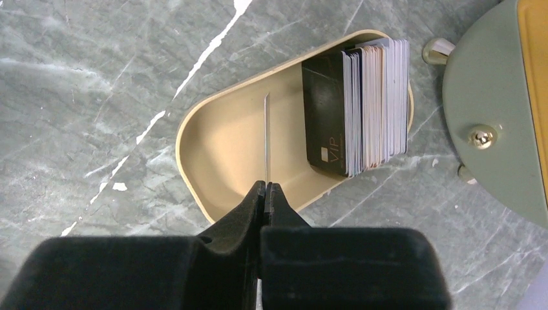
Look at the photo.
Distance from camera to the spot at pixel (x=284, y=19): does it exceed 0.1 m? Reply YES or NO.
YES

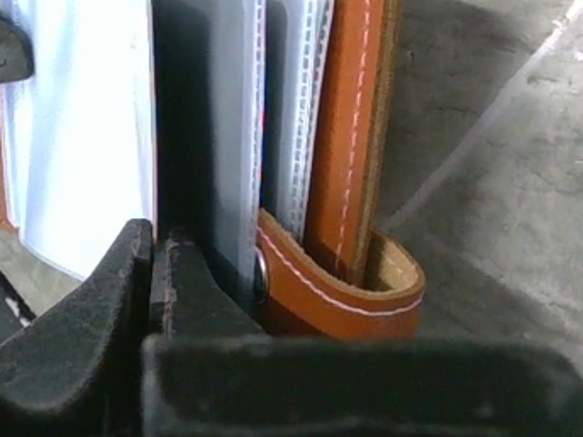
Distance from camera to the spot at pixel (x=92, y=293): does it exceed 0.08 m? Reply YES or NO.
YES

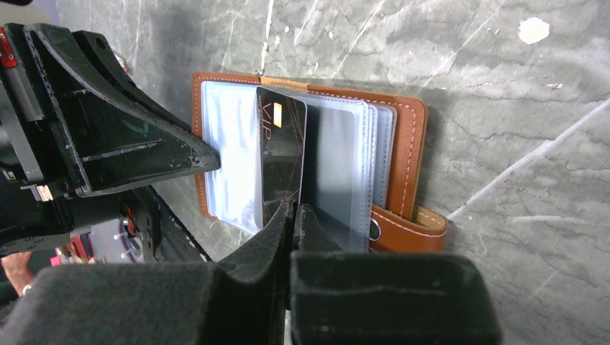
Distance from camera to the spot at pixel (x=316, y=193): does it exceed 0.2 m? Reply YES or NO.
NO

